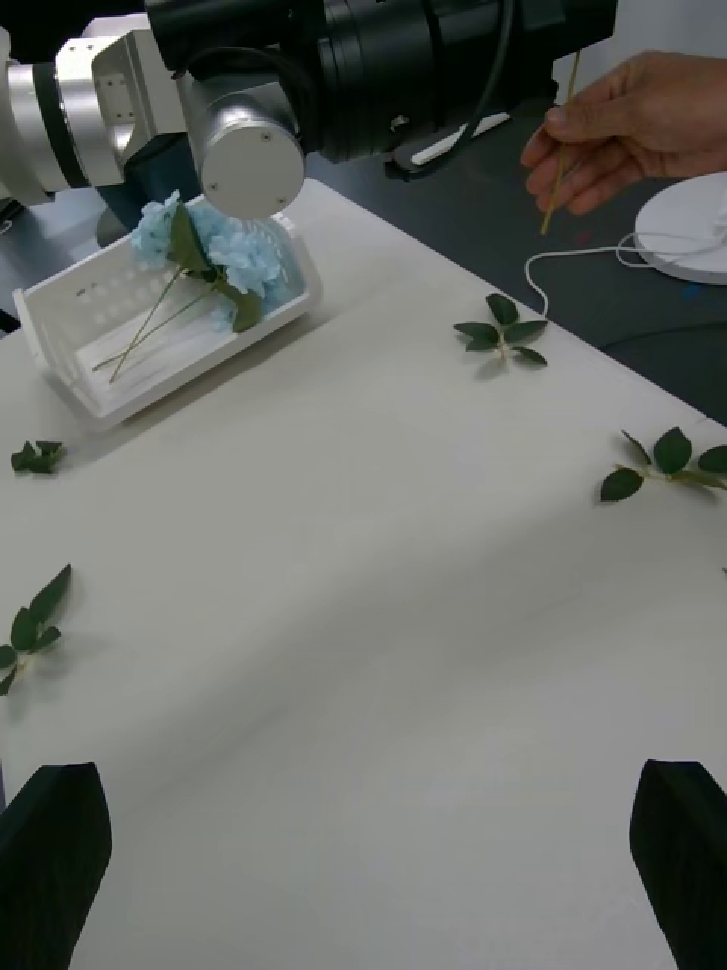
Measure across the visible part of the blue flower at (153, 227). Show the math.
True span ≈ 4.3 cm
Edge pixels: (138, 224), (169, 231)
Span in pixels = sqrt((169 - 138)^2 + (231 - 224)^2) = 32 px
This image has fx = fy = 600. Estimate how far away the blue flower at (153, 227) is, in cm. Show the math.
Distance = focal length * true span / span in pixels = 600 * 4.3 / 32 = 80.6 cm
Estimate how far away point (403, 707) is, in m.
0.474
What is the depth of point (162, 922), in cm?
42.4
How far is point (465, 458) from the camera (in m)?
0.610
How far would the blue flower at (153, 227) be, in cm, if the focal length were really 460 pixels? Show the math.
Distance = focal length * true span / span in pixels = 460 * 4.3 / 32 = 61.8 cm
